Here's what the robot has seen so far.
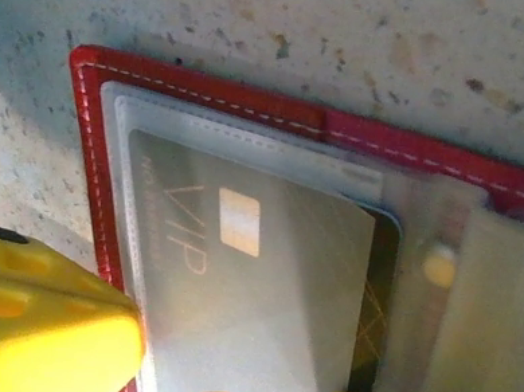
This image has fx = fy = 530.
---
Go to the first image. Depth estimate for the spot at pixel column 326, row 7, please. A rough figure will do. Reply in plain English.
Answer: Around 0.07m.
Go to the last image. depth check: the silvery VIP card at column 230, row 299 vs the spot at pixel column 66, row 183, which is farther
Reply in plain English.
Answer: The more distant is the spot at pixel column 66, row 183.
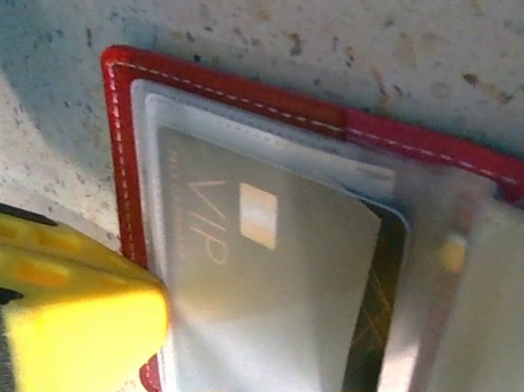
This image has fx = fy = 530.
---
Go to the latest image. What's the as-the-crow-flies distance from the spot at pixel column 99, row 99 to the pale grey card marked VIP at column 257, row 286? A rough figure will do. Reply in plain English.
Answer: I'd say 0.06m.
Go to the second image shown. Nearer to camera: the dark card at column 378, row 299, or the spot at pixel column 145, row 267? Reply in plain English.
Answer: It's the dark card at column 378, row 299.
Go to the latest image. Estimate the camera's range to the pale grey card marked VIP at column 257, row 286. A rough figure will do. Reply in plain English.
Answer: 0.10m from the camera.
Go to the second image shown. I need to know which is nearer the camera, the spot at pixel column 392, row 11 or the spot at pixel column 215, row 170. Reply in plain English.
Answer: It looks like the spot at pixel column 392, row 11 is nearer.
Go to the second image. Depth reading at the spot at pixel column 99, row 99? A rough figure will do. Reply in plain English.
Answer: The spot at pixel column 99, row 99 sits about 0.13m away.
